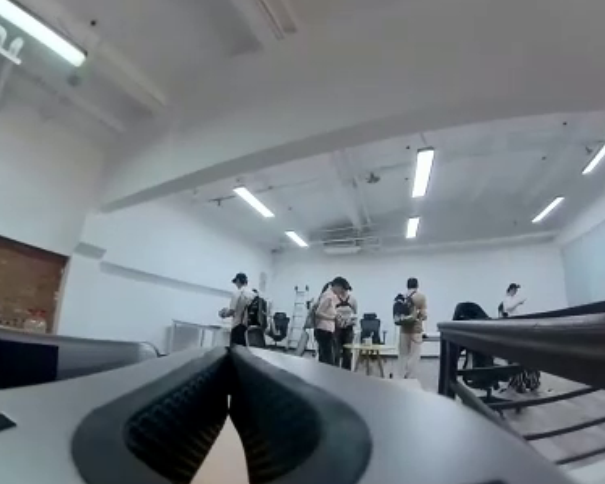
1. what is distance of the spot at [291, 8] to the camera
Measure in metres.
1.73 m
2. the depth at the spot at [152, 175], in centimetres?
215 cm
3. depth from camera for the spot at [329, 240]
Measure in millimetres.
6710 mm
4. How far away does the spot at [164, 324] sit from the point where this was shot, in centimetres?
359 cm
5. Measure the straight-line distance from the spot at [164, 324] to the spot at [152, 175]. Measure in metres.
2.68 m
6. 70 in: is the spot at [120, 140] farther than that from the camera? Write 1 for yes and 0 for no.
1
